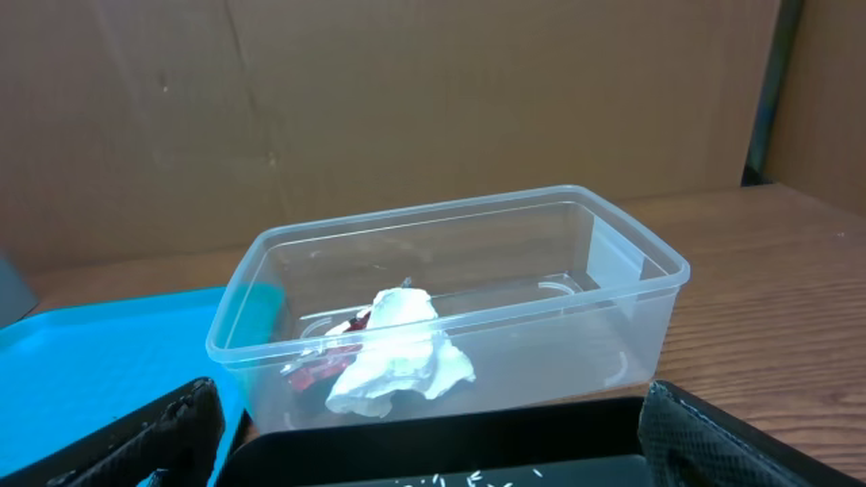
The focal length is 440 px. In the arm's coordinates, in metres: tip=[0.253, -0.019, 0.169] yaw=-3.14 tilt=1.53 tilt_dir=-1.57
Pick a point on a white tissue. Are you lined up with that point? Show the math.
White tissue: pixel (413, 360)
Spot straight below the gripper: below the image
Gap right in the image ~ -0.023 m
Gap up in the image ~ 0.150 m
Image right, in the arm's axes = (cos(yaw), sin(yaw)) = (cos(-3.14), sin(-3.14)) = (-1.000, -0.002)
Image up, in the arm's axes = (-sin(yaw), cos(yaw)) = (0.002, -1.000)
Move = gap right * image right + gap up * image up = -0.023 * (-1.000, -0.002) + 0.150 * (0.002, -1.000) = (0.023, -0.150) m
Target = tip + move = (0.253, -0.019) + (0.023, -0.150) = (0.276, -0.169) m
Distance to move = sqrt(0.023**2 + (-0.150)**2) = 0.152 m
Lined up (within 0.02 m)? 0.152 >= 0.02, so no
